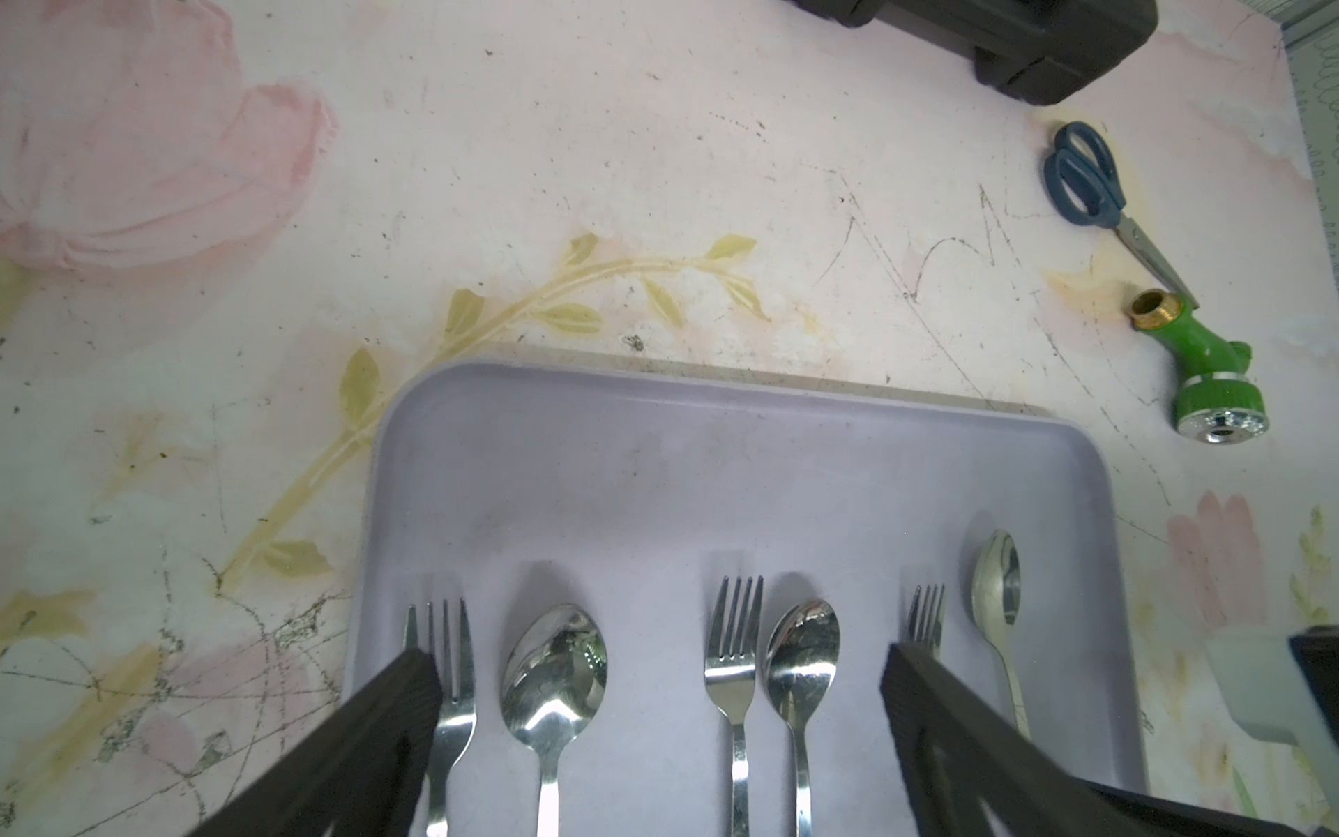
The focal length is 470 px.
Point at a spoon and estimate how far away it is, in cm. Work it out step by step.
Position in the image: (555, 678)
Opposite edges: (501, 703), (583, 729)
Apparent size = √((583 - 501)² + (729 - 703)²) = 86 px
Actual size ≈ 3.3 cm
Distance = focal length · actual size / apparent size = 470 · 3.3 / 86 = 18.0 cm
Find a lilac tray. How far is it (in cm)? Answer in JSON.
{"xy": [597, 489], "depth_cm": 19.7}
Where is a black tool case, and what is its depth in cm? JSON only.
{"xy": [1039, 47], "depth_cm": 27.2}
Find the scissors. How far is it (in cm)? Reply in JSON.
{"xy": [1081, 169], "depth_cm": 31.4}
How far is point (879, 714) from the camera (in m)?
0.22
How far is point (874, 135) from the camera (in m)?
0.28
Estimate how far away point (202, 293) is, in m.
0.17
